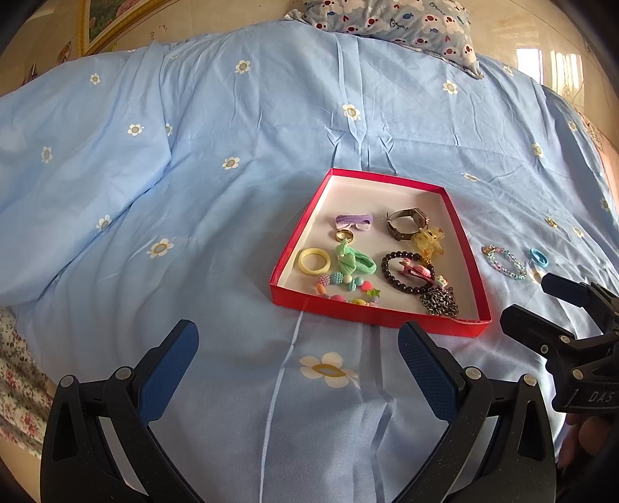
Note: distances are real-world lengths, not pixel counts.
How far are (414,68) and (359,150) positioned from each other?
31.4 centimetres

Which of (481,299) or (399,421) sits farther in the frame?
(481,299)

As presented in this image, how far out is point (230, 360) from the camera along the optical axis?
179 mm

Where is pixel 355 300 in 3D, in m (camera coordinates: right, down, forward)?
(0.052, 0.041, 0.210)

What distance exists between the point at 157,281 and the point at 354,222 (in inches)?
10.81

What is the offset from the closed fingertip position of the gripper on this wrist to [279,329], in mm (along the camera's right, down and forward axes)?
(-17, 31, 71)

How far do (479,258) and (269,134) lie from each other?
52.5cm

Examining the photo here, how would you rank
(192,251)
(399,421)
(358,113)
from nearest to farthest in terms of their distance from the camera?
(399,421), (192,251), (358,113)

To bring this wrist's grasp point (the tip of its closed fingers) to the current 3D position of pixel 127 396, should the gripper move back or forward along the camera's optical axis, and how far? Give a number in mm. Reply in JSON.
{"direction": "back", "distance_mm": 80}

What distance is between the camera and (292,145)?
0.53m

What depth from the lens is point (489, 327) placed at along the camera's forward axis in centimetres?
17.1

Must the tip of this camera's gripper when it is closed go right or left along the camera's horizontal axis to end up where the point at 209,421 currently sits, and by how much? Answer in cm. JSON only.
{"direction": "left", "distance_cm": 6.0}

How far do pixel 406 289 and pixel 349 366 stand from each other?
0.10 meters

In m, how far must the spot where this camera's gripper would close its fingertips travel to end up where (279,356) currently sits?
0.07

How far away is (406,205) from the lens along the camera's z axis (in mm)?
355

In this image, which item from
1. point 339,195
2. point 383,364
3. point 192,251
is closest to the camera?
point 383,364

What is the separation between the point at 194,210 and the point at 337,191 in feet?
0.87

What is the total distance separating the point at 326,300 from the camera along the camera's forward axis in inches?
7.71

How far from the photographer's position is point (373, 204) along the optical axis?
1.179ft

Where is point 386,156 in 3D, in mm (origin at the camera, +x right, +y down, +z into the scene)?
(207, -230, 502)

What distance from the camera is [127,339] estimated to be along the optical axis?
206 millimetres

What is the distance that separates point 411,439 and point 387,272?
168 millimetres

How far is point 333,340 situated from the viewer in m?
0.19

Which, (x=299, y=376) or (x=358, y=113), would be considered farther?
(x=358, y=113)

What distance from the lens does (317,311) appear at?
209mm

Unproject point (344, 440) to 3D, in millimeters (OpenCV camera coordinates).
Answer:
(26, 107, 105)

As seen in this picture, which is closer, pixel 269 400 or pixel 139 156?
pixel 269 400
